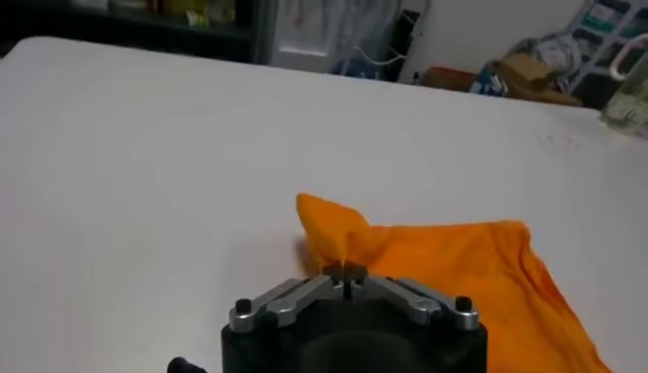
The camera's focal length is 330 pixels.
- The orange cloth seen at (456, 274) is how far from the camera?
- 31.4 cm
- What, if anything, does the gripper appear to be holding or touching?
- The gripper appears to be pinching part of an orange cloth.
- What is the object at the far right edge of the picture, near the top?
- It is a clear container with a light-coloured handle, only partly in view.
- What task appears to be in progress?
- Manipulating a cloth, possibly folding it.
